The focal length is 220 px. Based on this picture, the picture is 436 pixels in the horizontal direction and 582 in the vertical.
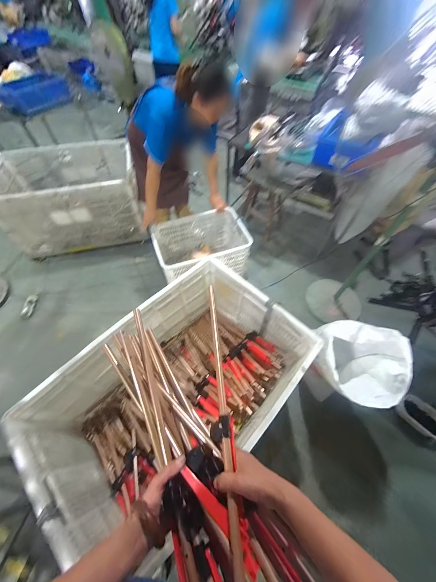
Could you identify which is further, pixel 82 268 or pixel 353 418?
pixel 82 268

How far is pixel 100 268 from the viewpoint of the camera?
2150 millimetres

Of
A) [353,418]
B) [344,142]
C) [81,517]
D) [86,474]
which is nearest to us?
[81,517]

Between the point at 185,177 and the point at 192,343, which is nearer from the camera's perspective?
the point at 192,343

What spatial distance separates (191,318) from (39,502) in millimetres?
1014

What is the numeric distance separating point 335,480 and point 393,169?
2.114m

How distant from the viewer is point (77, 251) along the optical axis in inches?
84.24

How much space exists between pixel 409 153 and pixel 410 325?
1245 mm

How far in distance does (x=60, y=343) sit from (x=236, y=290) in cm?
157.8

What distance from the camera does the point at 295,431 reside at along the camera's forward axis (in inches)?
51.07

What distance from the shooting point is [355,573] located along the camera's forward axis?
27.5 cm

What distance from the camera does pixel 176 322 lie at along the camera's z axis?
139.9 centimetres

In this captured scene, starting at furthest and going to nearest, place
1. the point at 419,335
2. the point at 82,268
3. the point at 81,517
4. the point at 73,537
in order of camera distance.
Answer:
the point at 82,268 → the point at 419,335 → the point at 81,517 → the point at 73,537

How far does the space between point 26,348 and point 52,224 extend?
107.0 cm

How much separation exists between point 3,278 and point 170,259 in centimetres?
159.0

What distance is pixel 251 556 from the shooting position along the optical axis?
1.167 ft

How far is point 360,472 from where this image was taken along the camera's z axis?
120.2 cm

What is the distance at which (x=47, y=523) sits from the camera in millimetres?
643

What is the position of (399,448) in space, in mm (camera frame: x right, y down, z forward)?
(1035, 898, 1254)

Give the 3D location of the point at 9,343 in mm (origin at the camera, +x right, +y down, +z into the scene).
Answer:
(-1631, 407, 1723)

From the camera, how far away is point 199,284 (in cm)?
127.4

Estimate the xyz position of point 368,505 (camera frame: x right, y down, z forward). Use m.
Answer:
(0.771, 1.096, 1.127)

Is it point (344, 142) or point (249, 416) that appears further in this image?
point (344, 142)
